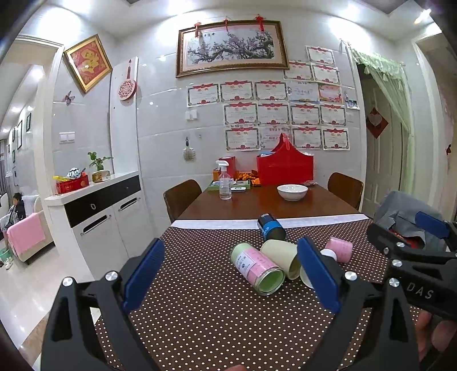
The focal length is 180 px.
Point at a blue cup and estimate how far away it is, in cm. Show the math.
Pixel: (270, 227)
Endpoints: (261, 232), (281, 224)
Span in pixels = √((281 - 261)² + (232 - 224)²) = 22 px
Actual span ≈ 6.6 cm
Depth = focal length · actual span / span in pixels = 180 · 6.6 / 22 = 54.0 cm
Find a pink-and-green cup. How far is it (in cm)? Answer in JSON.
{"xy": [257, 267], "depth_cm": 33.3}
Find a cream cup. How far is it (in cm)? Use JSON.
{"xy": [283, 257], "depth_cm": 35.8}
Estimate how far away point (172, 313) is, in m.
0.279
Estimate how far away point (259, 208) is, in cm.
83.5
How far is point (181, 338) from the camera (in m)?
0.220
